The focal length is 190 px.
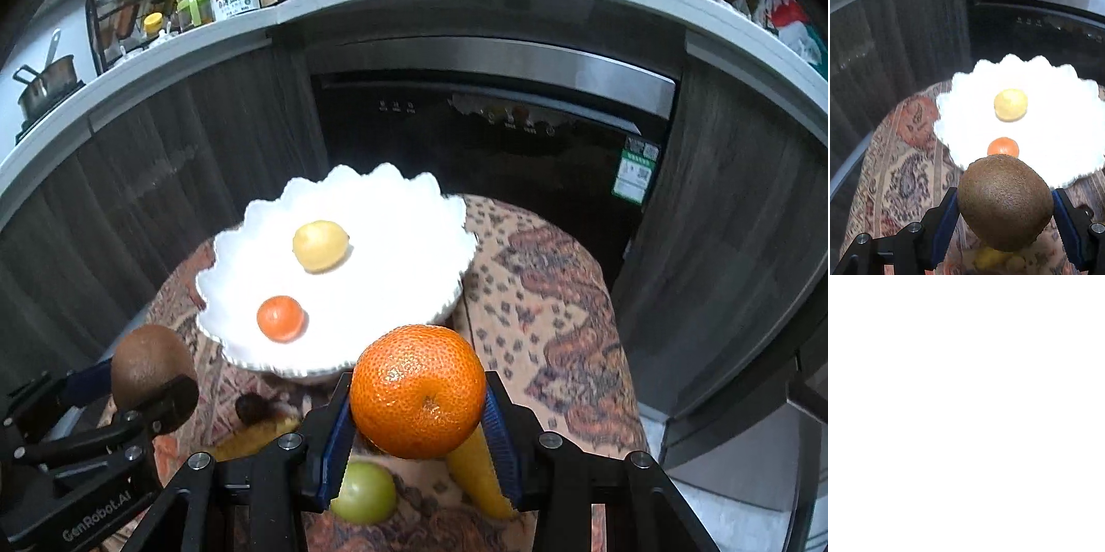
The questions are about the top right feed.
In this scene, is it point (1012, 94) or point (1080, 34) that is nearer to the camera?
point (1012, 94)

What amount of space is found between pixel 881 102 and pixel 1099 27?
22.46 inches

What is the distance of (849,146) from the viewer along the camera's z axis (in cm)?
41.2

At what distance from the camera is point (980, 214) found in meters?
0.090

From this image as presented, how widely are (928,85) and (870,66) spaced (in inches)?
8.87

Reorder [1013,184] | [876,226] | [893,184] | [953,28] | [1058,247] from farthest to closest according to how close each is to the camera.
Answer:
[953,28] → [893,184] → [876,226] → [1058,247] → [1013,184]

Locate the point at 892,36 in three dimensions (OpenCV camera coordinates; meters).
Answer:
(-0.196, -0.243, 0.394)

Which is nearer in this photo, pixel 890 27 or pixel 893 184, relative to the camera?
pixel 893 184

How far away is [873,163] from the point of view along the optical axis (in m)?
0.327

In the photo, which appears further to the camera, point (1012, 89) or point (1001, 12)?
point (1001, 12)

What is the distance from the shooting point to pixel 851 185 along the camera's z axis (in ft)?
1.430

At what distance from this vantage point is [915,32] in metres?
0.443

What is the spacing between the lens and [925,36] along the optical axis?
481 millimetres

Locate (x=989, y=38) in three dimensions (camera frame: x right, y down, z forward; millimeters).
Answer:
(56, -307, 530)

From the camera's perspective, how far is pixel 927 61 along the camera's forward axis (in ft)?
1.732

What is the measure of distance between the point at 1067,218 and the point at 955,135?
0.230 m

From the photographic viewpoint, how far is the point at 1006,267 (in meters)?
0.191

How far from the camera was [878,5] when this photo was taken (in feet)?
1.035

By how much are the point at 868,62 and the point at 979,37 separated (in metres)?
0.350

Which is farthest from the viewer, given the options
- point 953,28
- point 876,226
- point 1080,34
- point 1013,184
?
point 953,28

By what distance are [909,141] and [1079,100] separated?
1.073 ft

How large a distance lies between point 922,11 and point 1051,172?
0.500 m

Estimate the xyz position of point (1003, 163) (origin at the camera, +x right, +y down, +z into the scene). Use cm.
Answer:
(2.0, 1.5, 10.5)
